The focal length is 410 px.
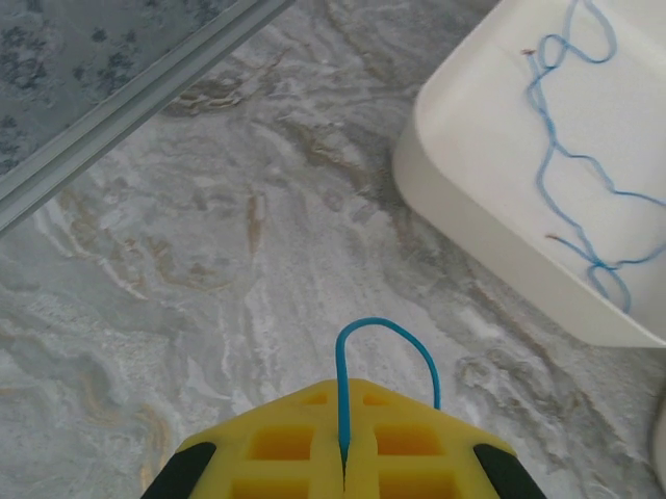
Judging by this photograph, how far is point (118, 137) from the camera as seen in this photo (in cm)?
29.9

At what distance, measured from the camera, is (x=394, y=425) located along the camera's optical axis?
70mm

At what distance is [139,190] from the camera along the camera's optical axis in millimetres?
290

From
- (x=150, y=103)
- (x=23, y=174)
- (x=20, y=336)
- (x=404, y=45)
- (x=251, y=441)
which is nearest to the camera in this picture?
(x=251, y=441)

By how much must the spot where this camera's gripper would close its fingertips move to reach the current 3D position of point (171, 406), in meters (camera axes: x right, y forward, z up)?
(-0.106, 0.162, -0.064)

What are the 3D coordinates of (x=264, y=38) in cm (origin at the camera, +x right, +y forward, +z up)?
(-6.3, 35.0, 18.3)

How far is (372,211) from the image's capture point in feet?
1.056

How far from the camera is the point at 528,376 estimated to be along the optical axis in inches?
12.10

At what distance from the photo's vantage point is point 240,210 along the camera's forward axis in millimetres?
301

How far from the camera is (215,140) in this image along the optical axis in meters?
0.313

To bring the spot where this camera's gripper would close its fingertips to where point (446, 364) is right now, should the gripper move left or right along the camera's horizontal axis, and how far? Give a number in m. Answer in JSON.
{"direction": "right", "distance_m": 0.078}

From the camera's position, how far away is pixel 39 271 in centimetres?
26.2

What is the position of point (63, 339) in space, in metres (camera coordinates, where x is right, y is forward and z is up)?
(-0.172, 0.253, -0.056)

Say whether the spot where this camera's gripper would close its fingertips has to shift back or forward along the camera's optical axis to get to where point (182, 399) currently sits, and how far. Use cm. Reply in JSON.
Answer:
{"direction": "forward", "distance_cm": 16.4}

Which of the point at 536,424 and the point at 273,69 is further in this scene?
the point at 273,69

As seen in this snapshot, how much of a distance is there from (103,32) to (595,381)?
466 mm

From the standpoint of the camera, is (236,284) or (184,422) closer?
(184,422)

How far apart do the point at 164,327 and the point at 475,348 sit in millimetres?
221

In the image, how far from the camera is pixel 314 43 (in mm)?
359

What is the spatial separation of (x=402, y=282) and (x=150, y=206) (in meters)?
0.191

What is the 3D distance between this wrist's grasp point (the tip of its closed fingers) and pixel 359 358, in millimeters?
199

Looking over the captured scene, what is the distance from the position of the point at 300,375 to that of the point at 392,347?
6.9 cm

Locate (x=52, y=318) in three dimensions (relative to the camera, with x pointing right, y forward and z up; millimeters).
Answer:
(-181, 256, -43)

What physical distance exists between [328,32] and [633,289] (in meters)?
0.346

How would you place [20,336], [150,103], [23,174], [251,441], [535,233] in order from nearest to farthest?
[251,441] → [20,336] → [23,174] → [150,103] → [535,233]

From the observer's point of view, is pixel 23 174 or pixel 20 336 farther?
pixel 23 174

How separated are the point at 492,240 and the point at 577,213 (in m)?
0.133
